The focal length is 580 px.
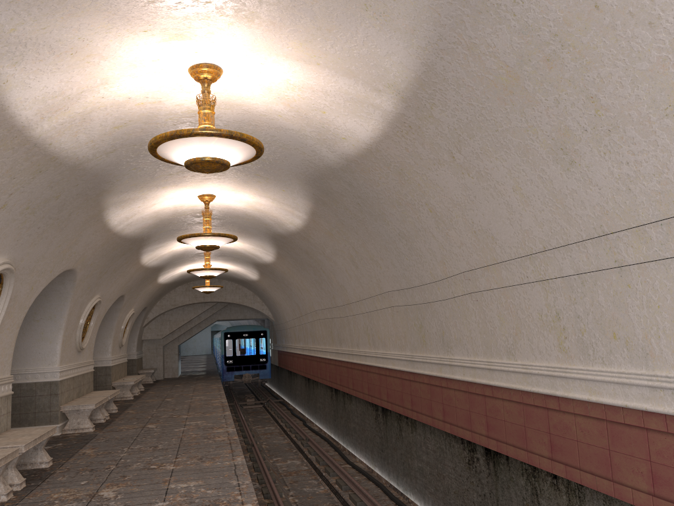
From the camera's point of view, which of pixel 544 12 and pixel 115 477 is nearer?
pixel 544 12

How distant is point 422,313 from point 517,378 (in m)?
2.34

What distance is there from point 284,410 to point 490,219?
54.6ft

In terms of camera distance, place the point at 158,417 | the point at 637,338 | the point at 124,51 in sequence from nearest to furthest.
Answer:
the point at 637,338
the point at 124,51
the point at 158,417

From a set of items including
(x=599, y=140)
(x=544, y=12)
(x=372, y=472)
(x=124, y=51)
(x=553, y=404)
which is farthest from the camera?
(x=372, y=472)

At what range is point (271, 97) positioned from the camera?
5840mm

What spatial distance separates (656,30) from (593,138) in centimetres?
89

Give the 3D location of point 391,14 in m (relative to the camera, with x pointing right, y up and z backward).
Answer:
(0.38, 1.64, -4.03)

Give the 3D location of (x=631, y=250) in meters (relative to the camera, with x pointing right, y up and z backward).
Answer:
(1.96, 0.02, -3.88)

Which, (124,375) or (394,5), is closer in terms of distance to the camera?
(394,5)

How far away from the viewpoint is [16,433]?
757 cm

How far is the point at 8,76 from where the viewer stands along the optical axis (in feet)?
14.1

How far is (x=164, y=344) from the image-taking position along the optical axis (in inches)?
973

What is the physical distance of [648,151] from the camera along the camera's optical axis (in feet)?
11.2

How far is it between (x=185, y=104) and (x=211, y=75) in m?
0.90

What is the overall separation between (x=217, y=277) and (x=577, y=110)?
20.5 metres

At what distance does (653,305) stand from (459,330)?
3.10 meters

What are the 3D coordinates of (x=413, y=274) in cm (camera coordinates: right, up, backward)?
(101, -28, -769)

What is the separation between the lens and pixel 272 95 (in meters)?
5.78

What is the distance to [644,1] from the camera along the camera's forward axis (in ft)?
9.42

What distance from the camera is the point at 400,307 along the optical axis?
8.65 m

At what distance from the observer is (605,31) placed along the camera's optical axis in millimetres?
3149

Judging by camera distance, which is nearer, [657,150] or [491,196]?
[657,150]
